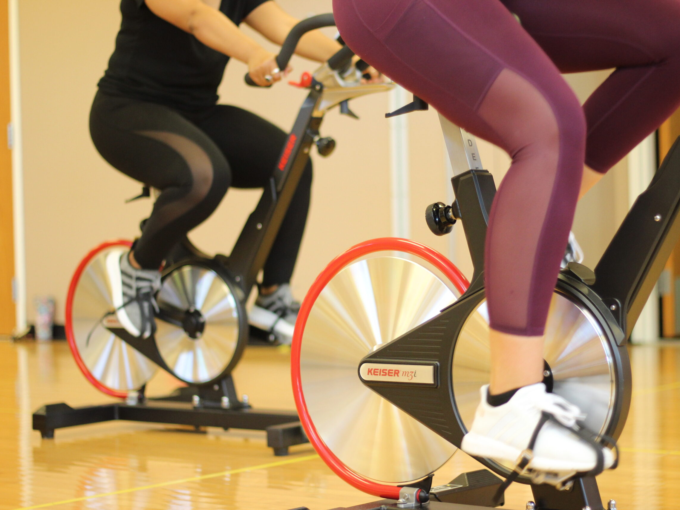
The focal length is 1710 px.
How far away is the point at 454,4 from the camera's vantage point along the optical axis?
6.69ft

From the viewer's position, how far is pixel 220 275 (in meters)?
4.48

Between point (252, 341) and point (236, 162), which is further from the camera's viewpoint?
point (252, 341)

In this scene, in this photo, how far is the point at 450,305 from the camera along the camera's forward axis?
2.44 meters

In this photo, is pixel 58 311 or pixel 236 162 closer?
pixel 236 162

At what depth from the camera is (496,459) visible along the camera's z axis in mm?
2032

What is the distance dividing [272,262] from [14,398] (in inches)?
65.4

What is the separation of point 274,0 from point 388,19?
2.86 m

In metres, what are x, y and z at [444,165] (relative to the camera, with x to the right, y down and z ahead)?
(0.49, -0.42, 8.07)

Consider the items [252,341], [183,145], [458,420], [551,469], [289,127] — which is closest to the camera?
[551,469]

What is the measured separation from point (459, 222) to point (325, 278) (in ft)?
16.1

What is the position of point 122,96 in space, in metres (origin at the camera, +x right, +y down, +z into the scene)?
(-0.57, -0.42, 4.47)

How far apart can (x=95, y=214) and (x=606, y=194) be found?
142 inches

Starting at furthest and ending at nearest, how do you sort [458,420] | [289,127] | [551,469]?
[289,127], [458,420], [551,469]

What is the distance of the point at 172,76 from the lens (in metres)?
4.46

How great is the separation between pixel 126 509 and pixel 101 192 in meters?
7.53

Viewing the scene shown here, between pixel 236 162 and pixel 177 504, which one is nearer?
pixel 177 504

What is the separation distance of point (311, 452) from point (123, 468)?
542 mm

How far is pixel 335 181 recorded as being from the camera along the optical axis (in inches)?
343

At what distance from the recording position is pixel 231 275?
447 cm

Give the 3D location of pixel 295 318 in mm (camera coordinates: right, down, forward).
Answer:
(-118, 167, 4513)

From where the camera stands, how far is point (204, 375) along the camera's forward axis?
4.53 metres

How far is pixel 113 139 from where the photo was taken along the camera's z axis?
4.38 metres
